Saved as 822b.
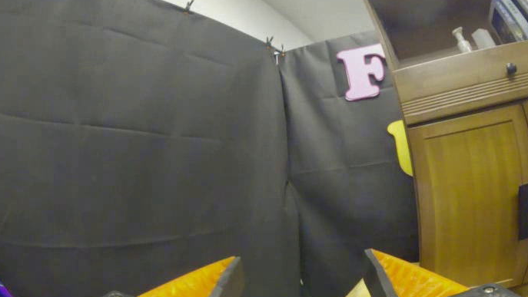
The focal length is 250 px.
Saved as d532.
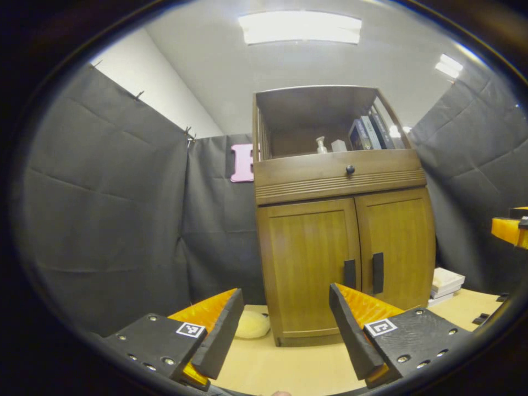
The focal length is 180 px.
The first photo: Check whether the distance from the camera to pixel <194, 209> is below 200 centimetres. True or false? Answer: True.
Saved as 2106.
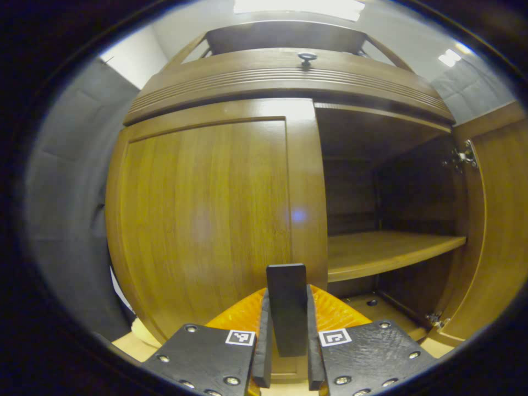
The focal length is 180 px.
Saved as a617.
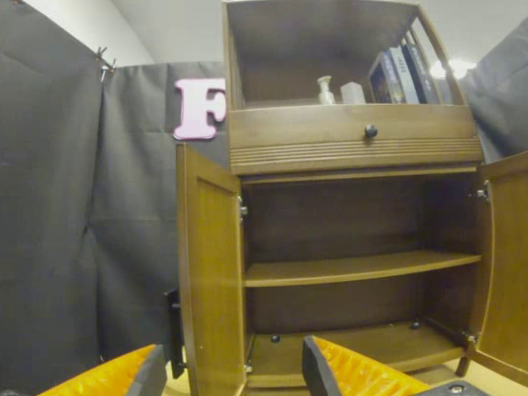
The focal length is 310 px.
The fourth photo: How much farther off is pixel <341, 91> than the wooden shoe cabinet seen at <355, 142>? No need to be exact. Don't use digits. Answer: Forty-four centimetres.
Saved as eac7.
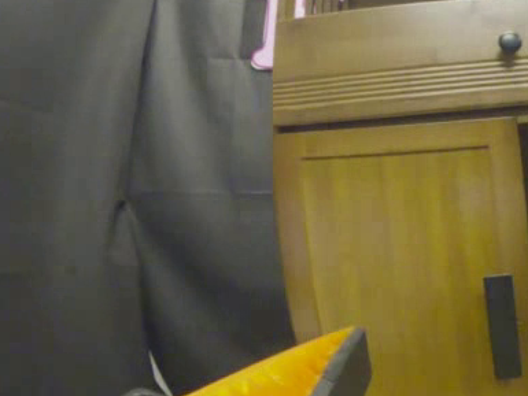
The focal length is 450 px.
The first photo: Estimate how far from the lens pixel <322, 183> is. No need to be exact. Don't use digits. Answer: One hundred twenty-two centimetres.
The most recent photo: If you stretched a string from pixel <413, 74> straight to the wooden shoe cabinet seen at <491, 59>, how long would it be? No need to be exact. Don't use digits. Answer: Ten centimetres.
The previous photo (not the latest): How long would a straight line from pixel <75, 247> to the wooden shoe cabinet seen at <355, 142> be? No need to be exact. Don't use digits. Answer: One hundred three centimetres.
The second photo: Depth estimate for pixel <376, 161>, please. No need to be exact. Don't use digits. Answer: Forty-eight centimetres.
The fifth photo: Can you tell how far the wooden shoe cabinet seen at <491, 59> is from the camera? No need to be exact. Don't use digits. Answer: Forty-four centimetres.
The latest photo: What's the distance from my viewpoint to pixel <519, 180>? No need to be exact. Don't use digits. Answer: Forty-three centimetres.
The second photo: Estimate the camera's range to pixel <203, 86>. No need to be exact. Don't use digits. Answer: Two hundred sixteen centimetres.
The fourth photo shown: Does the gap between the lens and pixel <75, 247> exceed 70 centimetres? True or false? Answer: True.
